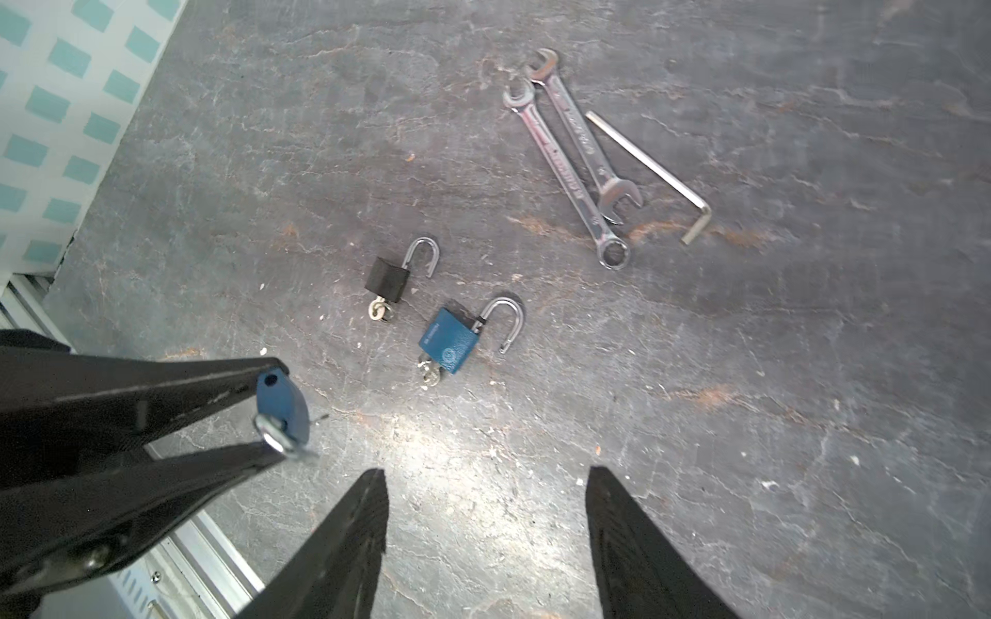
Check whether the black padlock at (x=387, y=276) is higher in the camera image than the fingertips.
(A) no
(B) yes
B
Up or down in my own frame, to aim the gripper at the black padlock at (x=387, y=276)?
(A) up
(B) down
B
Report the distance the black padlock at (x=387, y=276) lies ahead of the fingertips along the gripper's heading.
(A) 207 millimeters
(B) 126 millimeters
A
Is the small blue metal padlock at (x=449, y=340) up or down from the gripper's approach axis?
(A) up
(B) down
B
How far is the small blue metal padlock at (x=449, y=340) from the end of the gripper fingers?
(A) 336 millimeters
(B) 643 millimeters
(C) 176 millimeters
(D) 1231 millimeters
C
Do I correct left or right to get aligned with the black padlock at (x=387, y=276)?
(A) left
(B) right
A
